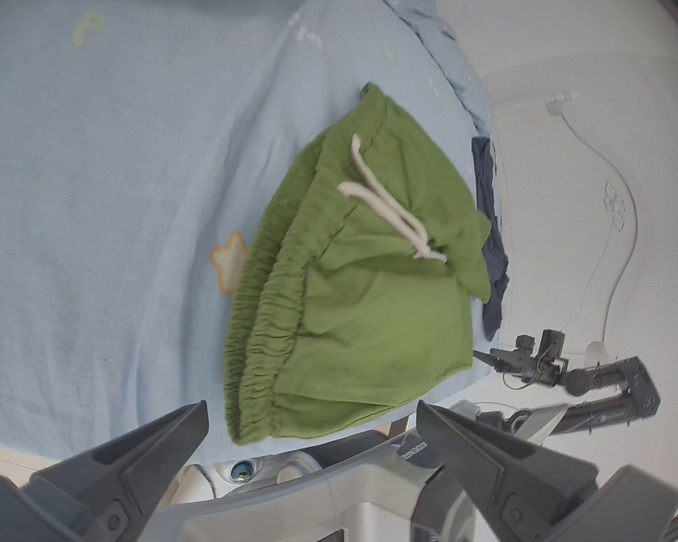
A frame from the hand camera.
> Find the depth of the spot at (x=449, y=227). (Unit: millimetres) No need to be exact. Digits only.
236
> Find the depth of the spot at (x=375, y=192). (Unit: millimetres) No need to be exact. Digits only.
175
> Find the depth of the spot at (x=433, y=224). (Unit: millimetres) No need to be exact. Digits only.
224
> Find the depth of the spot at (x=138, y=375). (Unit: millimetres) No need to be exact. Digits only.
82
